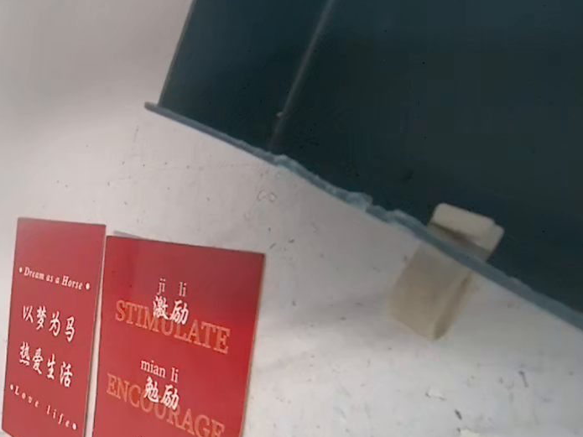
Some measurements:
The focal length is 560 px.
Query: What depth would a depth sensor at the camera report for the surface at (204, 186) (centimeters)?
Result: ~25.6 centimetres.
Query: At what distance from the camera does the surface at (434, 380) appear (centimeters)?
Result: ~19.4 centimetres.
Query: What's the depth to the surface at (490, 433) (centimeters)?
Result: ~18.4 centimetres.
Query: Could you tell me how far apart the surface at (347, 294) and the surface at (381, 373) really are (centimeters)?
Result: ~2.7 centimetres.
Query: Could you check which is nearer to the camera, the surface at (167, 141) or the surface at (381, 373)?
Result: The surface at (381, 373).
